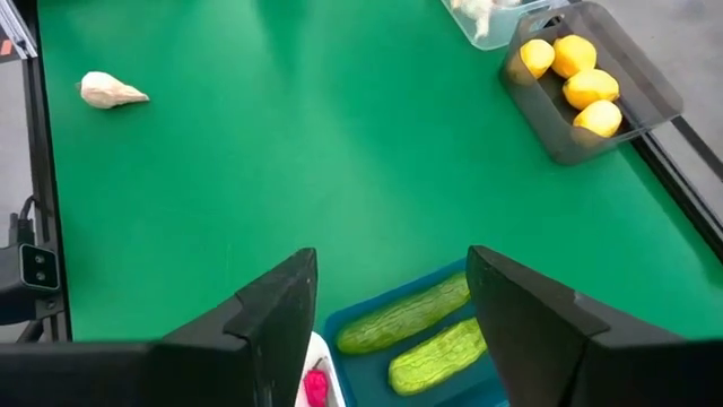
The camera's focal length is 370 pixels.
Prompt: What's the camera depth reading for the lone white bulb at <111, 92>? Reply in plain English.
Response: Close to 468 millimetres.

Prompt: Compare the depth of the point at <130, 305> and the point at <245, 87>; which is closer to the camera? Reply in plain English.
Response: The point at <130, 305>.

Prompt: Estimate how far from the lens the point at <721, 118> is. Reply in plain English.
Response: Roughly 1539 millimetres.

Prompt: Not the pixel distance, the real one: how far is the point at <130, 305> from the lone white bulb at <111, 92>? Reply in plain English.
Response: About 274 millimetres.

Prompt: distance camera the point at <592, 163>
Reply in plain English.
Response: The depth is 497 millimetres.

